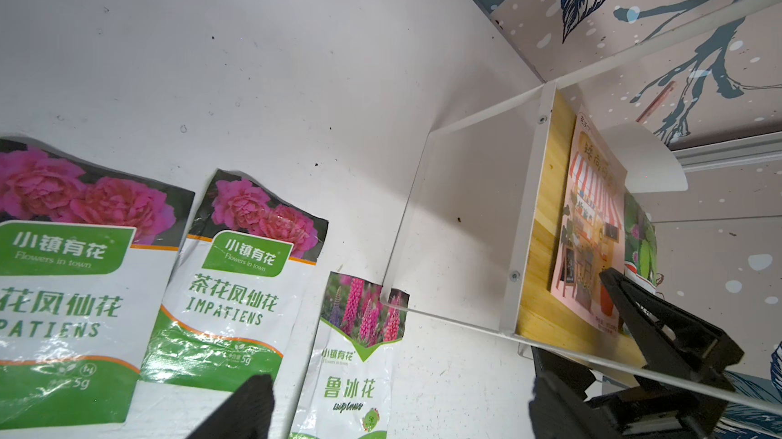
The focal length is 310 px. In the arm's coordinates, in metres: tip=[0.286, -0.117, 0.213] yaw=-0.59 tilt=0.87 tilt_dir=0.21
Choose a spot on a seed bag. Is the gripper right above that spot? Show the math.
Seed bag: pixel (588, 239)
Spot straight below the gripper: (247, 302)
Gap right in the image ≈ 0.239 m
Gap up in the image ≈ 0.047 m
Image right, in the arm's axes = (cos(yaw), sin(yaw)) = (cos(-0.59), sin(-0.59)) = (0.831, -0.556)
Image up, in the arm's axes = (-sin(yaw), cos(yaw)) = (0.556, 0.831)
Move = gap right * image right + gap up * image up = 0.239 * (0.831, -0.556) + 0.047 * (0.556, 0.831) = (0.225, -0.094) m
Goal = tip + move = (0.286, -0.117) + (0.225, -0.094) = (0.511, -0.211) m
Length of the move = sqrt(0.225^2 + (-0.094)^2) = 0.244 m
Lined up (within 0.02 m)? 0.244 >= 0.02, so no
